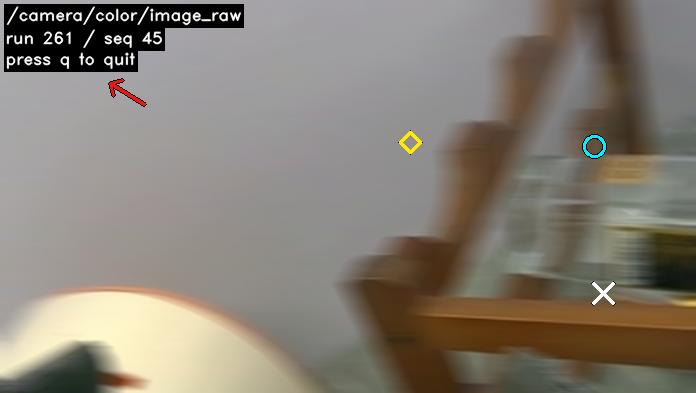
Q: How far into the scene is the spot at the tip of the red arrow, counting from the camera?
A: 52.0 cm
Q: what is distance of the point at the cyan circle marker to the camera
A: 54.3 cm
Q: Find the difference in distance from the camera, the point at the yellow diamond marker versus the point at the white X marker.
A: 21.5 cm
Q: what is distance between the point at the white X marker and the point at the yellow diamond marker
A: 26.0 cm
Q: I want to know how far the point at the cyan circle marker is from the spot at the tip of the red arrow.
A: 36.4 cm
